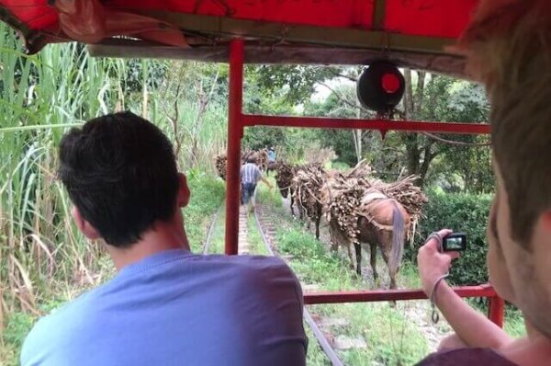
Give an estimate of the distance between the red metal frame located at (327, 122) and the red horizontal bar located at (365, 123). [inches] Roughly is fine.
Somewhere around 6 in.

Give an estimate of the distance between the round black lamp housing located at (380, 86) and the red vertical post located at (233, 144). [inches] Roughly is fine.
Somewhere around 28 in.

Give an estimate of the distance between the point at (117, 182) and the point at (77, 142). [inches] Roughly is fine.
Somewhere around 8 in.

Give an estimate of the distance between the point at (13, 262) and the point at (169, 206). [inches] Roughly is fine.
Somewhere around 110 in.

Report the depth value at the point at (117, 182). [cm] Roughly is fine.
261 cm.

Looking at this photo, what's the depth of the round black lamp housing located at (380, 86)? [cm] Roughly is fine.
Somewhere near 339 cm.

